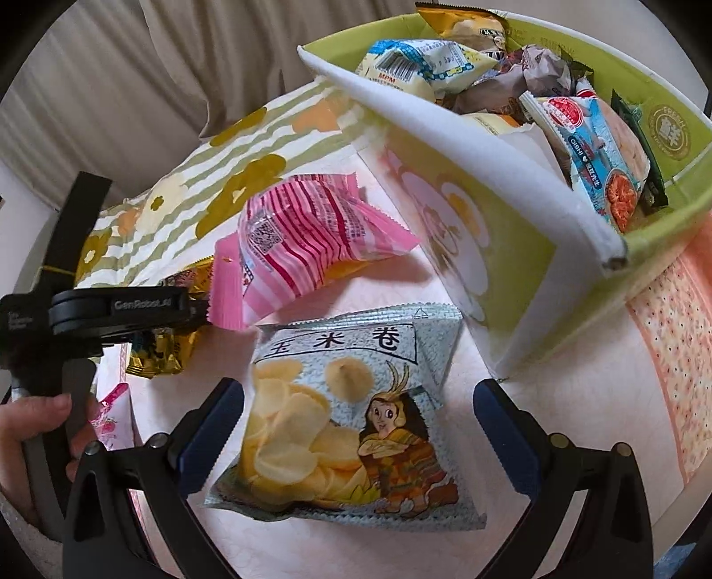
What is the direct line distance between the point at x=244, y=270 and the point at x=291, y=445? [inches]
3.6 in.
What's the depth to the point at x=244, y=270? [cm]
13.5 cm.
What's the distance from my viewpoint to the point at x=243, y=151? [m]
0.747 m.
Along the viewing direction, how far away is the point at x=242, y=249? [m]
0.137 m.
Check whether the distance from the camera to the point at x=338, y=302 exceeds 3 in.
Yes.
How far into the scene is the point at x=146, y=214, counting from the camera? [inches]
30.4 in.
